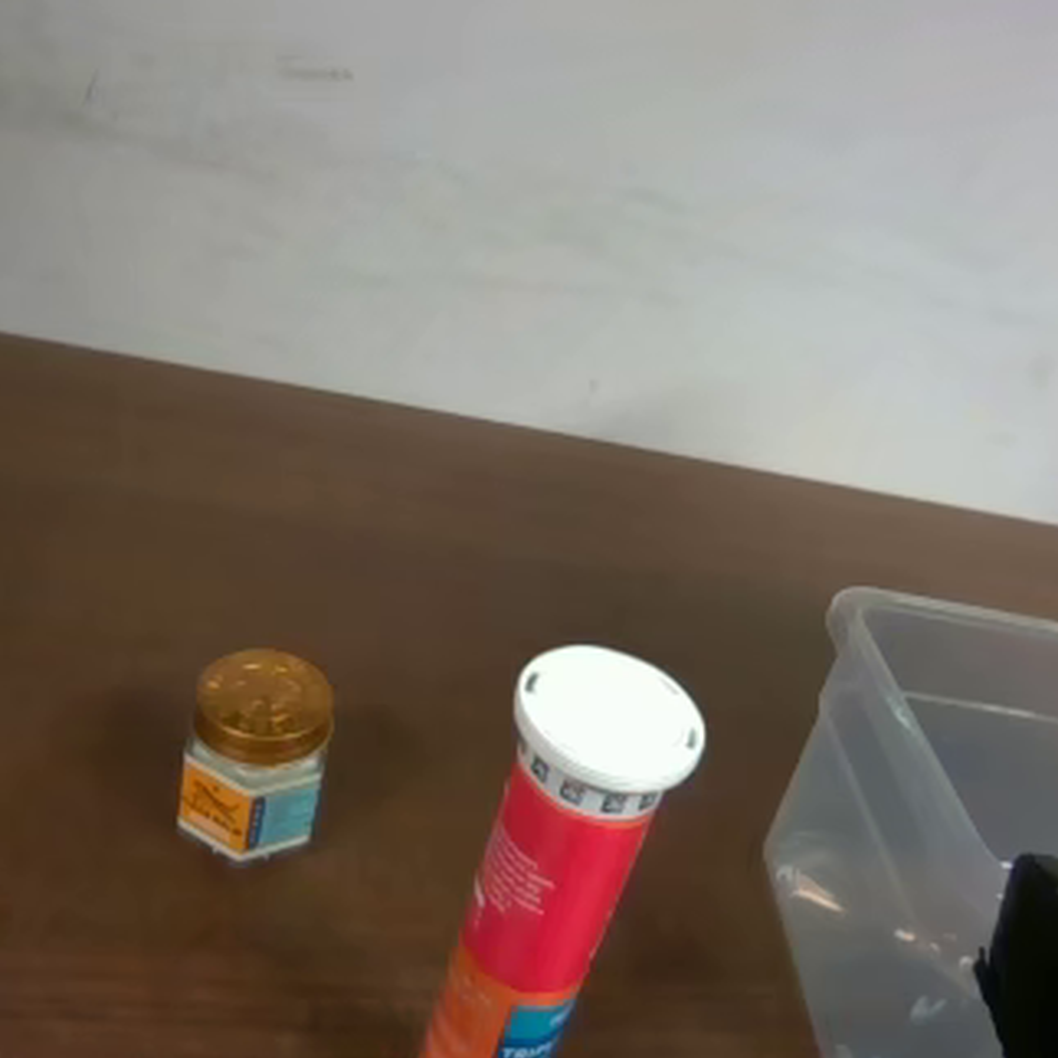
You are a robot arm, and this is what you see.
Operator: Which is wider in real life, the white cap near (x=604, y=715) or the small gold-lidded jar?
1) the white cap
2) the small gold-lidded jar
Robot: 2
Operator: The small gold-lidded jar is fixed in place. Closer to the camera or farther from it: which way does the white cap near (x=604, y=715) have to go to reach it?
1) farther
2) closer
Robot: 1
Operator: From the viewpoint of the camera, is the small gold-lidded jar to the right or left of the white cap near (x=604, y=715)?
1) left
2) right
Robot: 1
